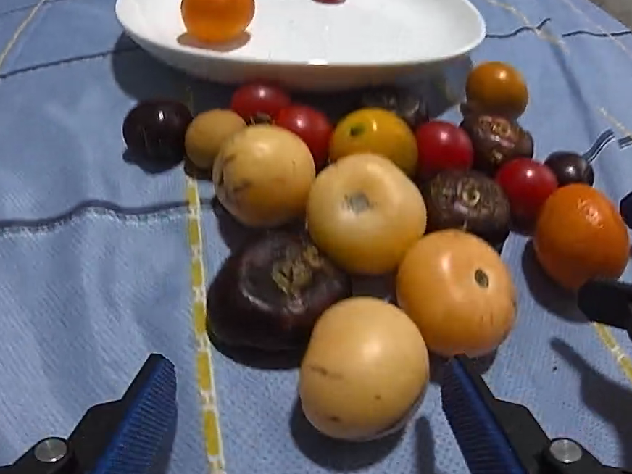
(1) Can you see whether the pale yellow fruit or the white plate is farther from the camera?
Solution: The white plate
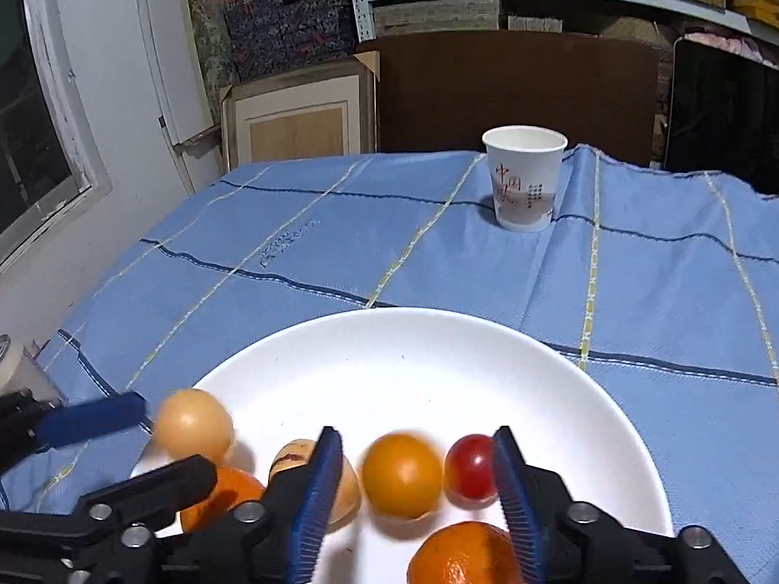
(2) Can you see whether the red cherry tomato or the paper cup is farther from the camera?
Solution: The paper cup
